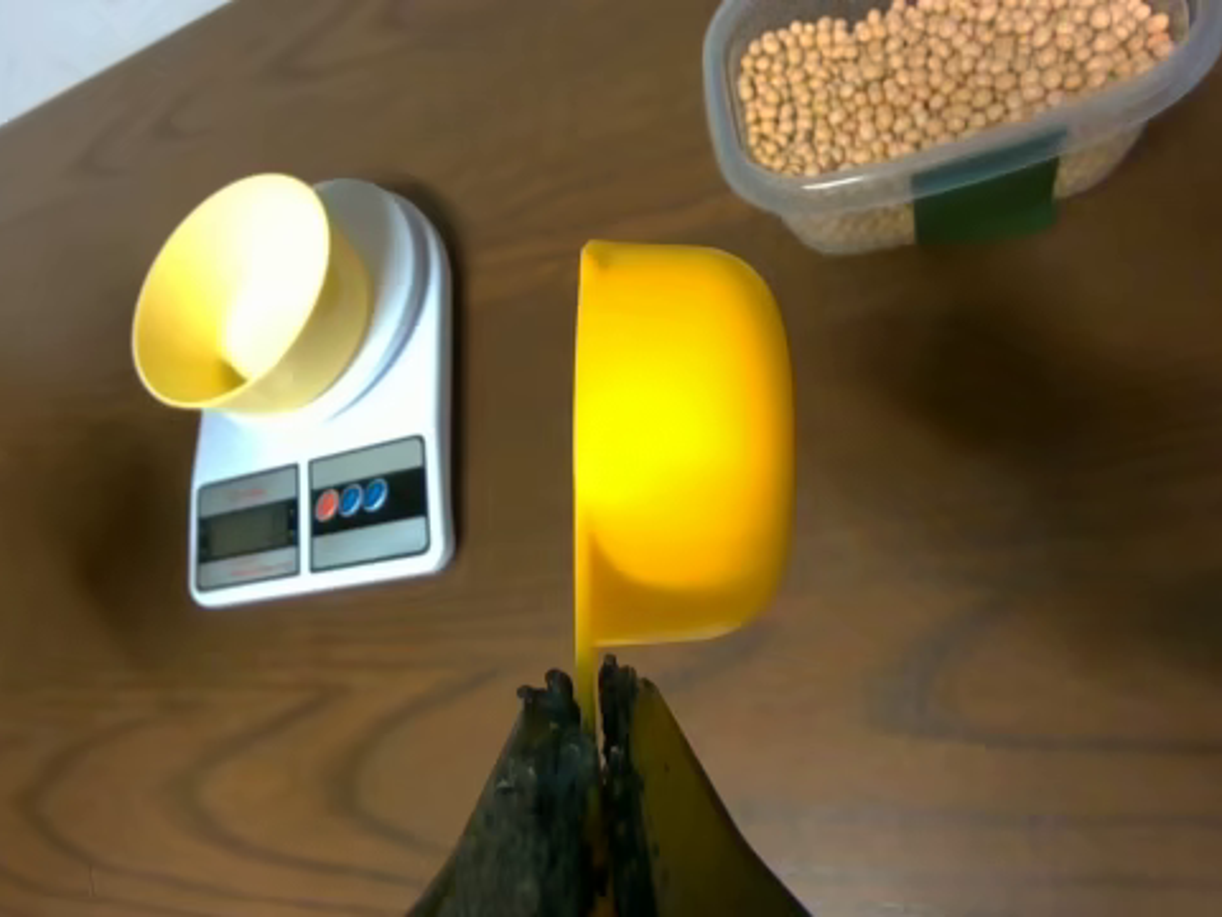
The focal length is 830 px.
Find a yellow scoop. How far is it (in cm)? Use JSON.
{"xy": [683, 373], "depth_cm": 10.0}
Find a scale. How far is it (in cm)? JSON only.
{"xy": [319, 513], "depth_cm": 39.3}
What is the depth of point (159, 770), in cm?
40.7
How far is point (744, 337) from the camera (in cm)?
10.3
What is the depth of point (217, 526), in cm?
41.9
